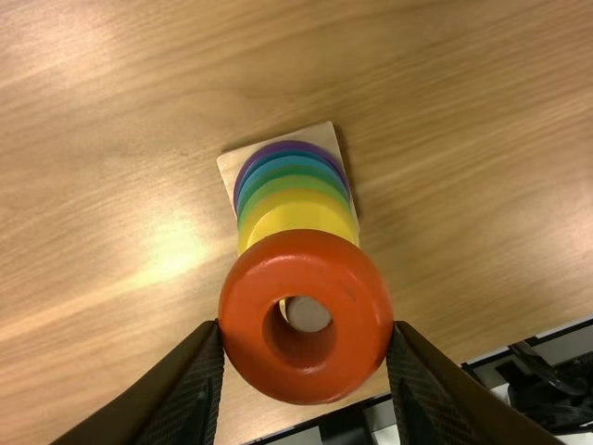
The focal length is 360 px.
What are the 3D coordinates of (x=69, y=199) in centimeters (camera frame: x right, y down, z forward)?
(-17.0, -1.5, 26.5)

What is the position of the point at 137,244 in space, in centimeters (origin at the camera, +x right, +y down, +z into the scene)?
(-12.4, 1.8, 27.7)

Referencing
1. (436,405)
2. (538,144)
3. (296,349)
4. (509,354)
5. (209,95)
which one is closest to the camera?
(436,405)

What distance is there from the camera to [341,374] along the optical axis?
0.303 ft

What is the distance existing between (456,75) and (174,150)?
0.701 feet

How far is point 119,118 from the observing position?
0.254 metres

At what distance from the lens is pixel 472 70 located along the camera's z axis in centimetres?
26.5

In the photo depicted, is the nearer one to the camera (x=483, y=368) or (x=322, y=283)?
(x=322, y=283)

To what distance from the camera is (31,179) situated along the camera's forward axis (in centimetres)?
26.0

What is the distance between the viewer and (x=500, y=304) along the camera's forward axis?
1.035 feet

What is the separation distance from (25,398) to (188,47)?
313 millimetres

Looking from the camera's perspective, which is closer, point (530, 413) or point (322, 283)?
point (322, 283)

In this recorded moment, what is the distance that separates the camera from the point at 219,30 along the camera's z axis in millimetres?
245

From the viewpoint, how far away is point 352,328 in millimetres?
89

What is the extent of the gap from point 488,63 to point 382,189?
120 millimetres

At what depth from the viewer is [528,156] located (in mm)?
285

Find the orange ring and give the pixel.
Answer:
(252, 320)

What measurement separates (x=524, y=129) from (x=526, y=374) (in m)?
0.230
